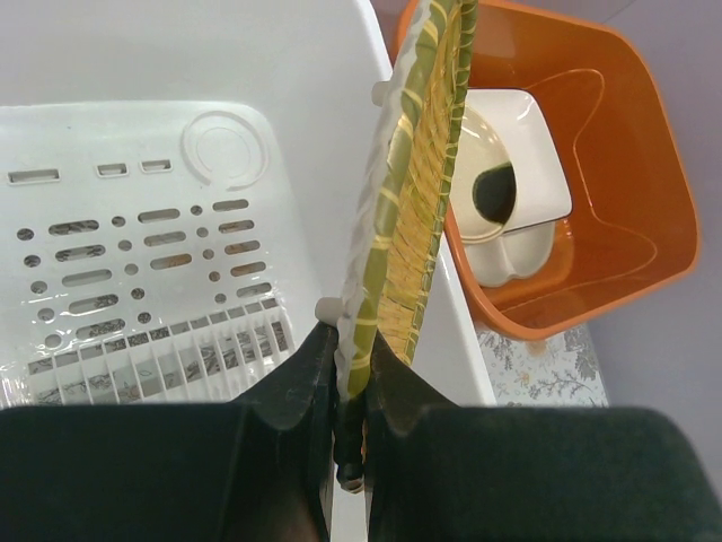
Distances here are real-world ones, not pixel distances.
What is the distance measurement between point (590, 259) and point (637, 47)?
26.2cm

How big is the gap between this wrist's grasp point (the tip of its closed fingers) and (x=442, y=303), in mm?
146

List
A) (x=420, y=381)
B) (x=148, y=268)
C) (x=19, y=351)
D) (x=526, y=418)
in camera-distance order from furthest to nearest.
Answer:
(x=148, y=268) > (x=19, y=351) > (x=420, y=381) > (x=526, y=418)

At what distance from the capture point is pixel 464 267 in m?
0.286

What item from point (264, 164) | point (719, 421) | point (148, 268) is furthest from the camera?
point (719, 421)

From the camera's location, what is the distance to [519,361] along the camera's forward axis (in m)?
0.541

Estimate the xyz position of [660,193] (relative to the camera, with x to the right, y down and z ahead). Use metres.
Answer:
(0.355, -0.094, 0.504)

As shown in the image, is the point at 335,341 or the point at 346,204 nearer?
the point at 335,341

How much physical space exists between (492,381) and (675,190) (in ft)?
0.975

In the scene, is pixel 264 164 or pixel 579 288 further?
pixel 579 288

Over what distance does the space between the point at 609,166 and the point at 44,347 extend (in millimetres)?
610

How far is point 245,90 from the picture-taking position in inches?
14.68

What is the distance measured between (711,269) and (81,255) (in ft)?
2.146

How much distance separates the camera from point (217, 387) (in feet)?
1.098

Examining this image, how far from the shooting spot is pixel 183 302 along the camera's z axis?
13.19 inches

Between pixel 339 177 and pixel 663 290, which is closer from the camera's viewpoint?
pixel 339 177

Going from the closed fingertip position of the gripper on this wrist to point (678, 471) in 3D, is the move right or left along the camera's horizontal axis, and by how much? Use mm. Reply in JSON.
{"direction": "right", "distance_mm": 24}

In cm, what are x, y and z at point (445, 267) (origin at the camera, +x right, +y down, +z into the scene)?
(5.9, -0.5, 27.9)

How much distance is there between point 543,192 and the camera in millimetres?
465

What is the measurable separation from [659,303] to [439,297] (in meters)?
0.455

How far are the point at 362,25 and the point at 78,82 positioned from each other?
205 mm

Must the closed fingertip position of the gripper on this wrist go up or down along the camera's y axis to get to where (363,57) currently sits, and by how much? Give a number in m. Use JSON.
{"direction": "up", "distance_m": 0.163}

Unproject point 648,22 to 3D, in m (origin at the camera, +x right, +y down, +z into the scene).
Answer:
(0.352, -0.301, 0.520)

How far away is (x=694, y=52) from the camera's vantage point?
0.492 meters

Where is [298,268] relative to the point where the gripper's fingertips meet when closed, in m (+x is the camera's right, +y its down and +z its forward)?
(-0.045, -0.024, 0.237)

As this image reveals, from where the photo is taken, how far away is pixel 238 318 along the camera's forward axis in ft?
1.157

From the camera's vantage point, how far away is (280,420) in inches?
2.63
